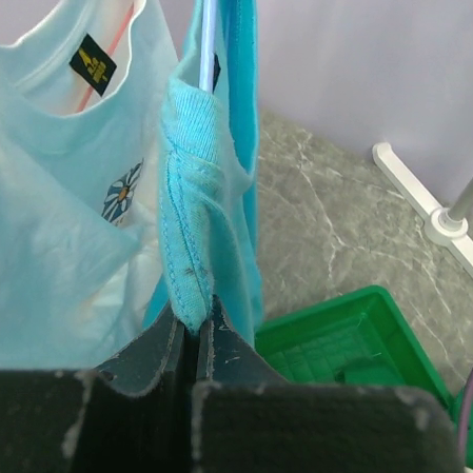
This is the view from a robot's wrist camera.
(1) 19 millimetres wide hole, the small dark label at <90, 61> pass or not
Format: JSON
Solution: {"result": false}
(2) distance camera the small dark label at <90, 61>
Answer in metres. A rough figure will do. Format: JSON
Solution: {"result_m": 0.30}
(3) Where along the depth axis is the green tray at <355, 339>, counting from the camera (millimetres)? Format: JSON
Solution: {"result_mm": 565}
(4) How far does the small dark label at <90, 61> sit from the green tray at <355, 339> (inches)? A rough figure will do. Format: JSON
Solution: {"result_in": 18}
